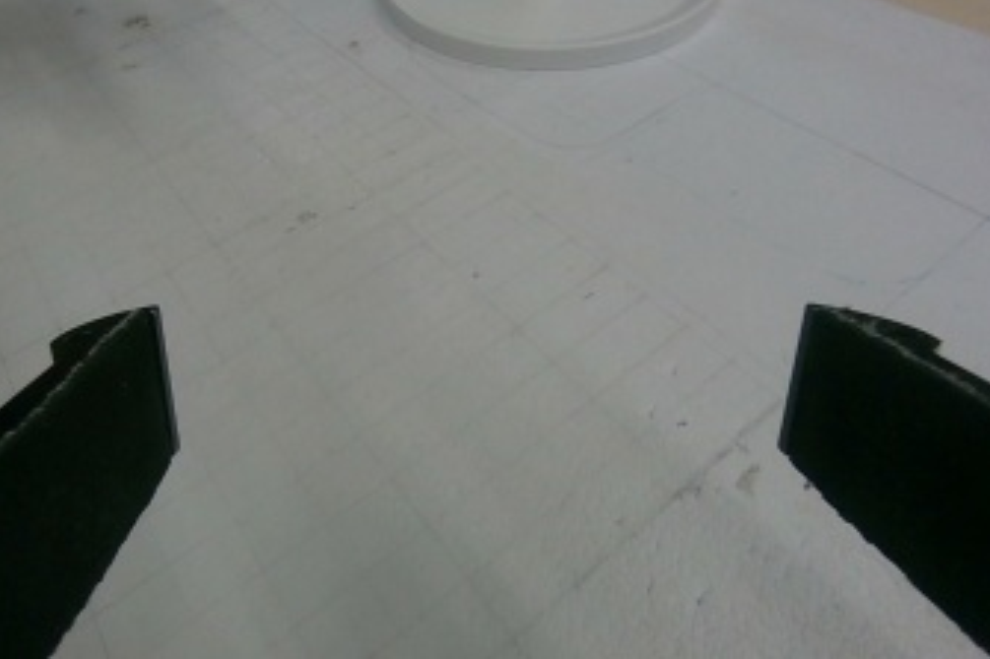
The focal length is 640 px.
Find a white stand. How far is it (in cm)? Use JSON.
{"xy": [539, 10], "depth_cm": 36.4}
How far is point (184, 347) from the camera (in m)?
0.249
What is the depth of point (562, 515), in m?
0.196
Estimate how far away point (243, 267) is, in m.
0.273
